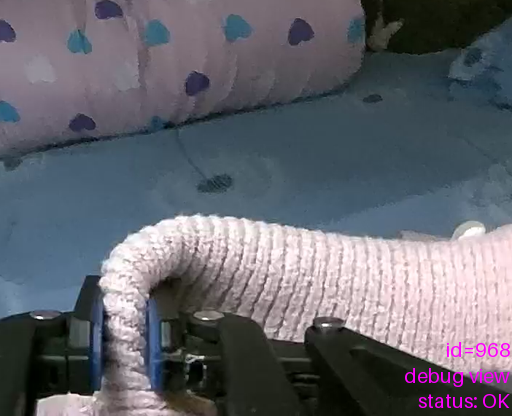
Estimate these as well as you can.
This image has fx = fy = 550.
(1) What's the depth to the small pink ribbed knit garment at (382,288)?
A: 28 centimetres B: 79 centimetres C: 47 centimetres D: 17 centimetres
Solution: D: 17 centimetres
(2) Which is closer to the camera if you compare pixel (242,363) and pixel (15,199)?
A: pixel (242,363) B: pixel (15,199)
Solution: A: pixel (242,363)
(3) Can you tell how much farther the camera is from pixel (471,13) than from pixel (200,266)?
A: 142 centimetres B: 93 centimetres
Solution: B: 93 centimetres
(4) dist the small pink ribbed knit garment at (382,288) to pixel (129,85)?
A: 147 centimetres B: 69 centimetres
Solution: B: 69 centimetres
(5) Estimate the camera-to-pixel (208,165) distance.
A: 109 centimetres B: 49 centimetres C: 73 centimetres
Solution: C: 73 centimetres
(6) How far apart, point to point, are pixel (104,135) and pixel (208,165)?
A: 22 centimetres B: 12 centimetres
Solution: A: 22 centimetres
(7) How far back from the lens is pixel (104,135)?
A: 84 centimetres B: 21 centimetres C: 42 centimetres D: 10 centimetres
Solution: A: 84 centimetres
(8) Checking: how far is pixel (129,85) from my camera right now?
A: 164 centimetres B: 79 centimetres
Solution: B: 79 centimetres
